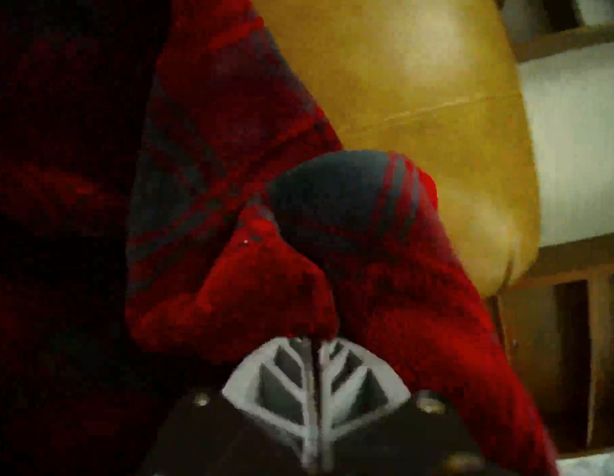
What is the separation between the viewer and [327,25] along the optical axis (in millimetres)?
351

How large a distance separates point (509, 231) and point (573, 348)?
4.457 ft

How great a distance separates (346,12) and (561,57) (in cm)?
127.6

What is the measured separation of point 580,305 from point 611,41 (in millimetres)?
1018

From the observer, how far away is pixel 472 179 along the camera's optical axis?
1.287 feet

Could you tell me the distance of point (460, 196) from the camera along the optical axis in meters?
0.40

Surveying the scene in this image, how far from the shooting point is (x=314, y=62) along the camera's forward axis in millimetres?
356

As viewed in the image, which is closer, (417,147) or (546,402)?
(417,147)

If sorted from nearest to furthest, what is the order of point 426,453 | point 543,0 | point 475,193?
point 426,453 < point 475,193 < point 543,0

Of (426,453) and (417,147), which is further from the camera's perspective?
(417,147)

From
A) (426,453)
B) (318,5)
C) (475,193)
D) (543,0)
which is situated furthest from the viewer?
(543,0)

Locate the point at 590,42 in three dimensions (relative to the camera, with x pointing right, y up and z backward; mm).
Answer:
(1016, 711, -945)

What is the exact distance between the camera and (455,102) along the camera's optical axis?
37.2 centimetres

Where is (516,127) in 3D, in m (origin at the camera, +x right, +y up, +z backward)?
(0.278, 0.149, -0.404)

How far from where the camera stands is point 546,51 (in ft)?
3.30

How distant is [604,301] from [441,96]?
146.1 cm

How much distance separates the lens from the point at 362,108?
0.37 metres

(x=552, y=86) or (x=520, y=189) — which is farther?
(x=552, y=86)

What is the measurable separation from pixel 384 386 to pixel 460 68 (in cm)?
40.8

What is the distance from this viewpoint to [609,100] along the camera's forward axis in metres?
1.04

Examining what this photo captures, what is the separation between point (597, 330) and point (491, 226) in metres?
1.40

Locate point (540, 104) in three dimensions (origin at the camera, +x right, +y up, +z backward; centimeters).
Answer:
(92.2, 53.3, -116.5)

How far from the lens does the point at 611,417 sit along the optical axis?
1.20m
